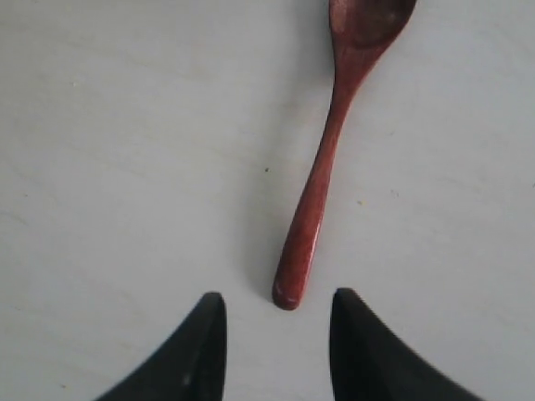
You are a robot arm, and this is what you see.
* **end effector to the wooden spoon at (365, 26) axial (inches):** 5.2
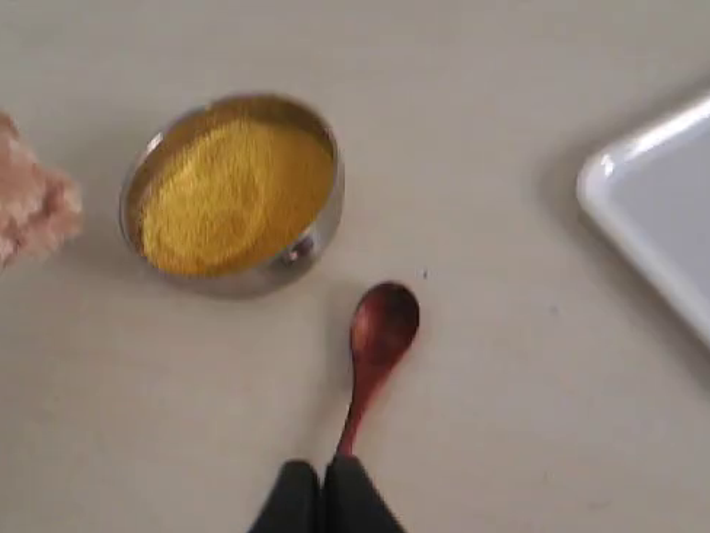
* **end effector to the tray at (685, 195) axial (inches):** 11.8
